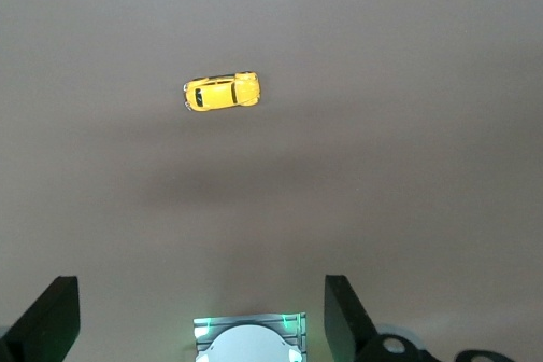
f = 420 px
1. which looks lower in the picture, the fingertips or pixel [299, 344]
Pixel [299, 344].
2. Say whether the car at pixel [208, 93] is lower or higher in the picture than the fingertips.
Higher.
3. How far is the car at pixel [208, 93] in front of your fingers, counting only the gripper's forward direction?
42.6 cm.
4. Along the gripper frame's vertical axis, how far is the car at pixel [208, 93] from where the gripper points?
Up: 6.8 cm.
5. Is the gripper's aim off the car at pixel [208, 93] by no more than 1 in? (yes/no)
No.
